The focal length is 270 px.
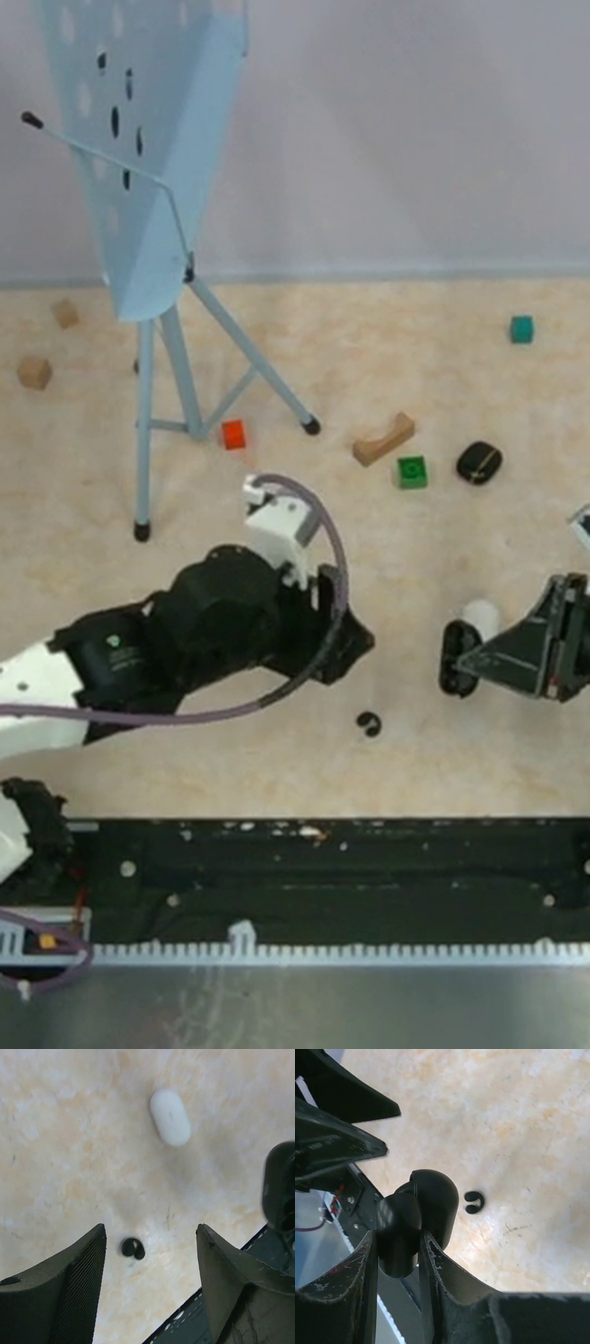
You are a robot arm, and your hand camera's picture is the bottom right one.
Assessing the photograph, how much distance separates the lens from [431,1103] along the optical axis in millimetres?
397

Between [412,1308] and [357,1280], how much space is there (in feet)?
0.995

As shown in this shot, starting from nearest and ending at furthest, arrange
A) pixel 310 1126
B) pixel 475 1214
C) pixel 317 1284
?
1. pixel 317 1284
2. pixel 310 1126
3. pixel 475 1214

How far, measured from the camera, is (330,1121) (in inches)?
6.97

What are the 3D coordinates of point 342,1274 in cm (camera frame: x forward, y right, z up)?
(8.4, -3.3, -2.6)

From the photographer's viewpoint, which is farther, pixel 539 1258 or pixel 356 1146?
pixel 539 1258

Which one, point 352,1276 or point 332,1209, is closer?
point 352,1276

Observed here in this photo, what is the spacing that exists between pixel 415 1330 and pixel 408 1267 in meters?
0.254

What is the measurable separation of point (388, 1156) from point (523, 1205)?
0.842 feet

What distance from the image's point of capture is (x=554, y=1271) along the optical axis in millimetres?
254

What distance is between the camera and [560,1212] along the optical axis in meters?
0.258

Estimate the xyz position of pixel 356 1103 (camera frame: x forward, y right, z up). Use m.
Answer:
(0.230, -0.077, 0.083)

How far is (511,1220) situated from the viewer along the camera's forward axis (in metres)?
0.288

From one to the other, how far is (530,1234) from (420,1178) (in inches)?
6.89

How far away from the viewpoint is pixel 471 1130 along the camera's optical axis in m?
0.339

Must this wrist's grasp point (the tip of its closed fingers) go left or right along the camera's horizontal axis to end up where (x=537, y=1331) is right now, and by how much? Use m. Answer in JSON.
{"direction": "right", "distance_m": 0.035}

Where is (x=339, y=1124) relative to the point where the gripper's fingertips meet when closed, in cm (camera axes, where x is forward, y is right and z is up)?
(3.2, -4.9, 7.2)

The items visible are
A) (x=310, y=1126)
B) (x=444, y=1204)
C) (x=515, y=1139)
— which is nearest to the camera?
(x=444, y=1204)

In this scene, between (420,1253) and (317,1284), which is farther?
(420,1253)

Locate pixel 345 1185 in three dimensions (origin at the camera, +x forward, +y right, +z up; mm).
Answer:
(524, -198, 23)

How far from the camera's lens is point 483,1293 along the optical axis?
0.238 feet

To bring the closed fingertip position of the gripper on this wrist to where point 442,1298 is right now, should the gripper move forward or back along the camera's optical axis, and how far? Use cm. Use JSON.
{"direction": "back", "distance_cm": 7.6}

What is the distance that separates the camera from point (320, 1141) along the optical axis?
188 mm

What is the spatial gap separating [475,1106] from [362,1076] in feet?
1.109

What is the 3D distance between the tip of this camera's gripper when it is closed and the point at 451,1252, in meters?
0.196

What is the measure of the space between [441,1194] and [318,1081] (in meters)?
0.165

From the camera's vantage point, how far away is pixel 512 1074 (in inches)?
12.25
